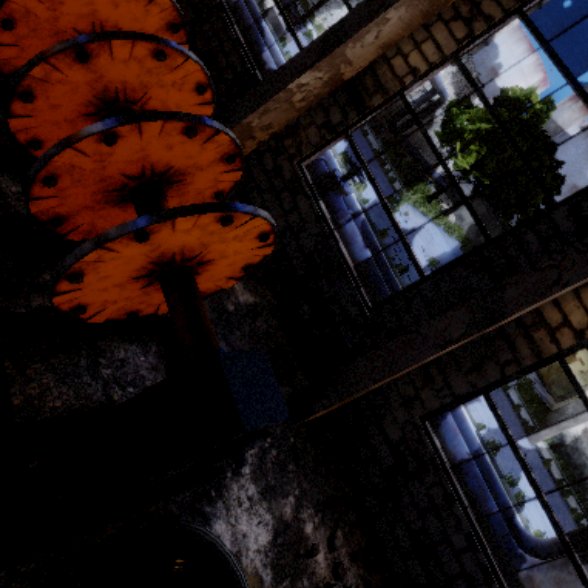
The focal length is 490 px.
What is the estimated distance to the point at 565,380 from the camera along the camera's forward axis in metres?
36.6

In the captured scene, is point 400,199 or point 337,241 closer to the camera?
point 337,241

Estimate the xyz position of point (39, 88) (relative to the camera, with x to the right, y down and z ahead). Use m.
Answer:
(-2.21, -1.81, 4.35)

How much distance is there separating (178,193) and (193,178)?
266 millimetres

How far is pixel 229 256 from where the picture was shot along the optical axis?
15.4 ft

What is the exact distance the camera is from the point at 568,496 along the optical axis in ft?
72.2

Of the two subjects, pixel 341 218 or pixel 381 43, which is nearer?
pixel 381 43

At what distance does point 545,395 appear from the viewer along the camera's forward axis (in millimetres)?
34508

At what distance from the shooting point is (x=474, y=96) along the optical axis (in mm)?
36092

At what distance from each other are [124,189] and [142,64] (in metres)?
1.16

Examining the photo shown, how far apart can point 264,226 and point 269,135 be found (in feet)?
15.3

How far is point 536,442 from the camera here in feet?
73.3

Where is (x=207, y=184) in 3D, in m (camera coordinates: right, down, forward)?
(-0.88, -1.15, 5.08)

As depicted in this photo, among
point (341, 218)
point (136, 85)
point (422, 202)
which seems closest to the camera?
point (136, 85)

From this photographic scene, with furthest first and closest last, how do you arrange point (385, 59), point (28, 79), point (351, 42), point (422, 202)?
point (422, 202), point (385, 59), point (351, 42), point (28, 79)

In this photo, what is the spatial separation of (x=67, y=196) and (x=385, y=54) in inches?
217

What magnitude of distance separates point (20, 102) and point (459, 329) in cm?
518

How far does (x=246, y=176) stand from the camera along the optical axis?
8748mm

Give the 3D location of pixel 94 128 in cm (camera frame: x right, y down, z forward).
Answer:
(-151, -128, 379)

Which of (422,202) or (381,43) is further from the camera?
(422,202)

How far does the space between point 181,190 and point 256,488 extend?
11.4 feet

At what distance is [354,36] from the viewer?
6.95 m

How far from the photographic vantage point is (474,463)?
985cm
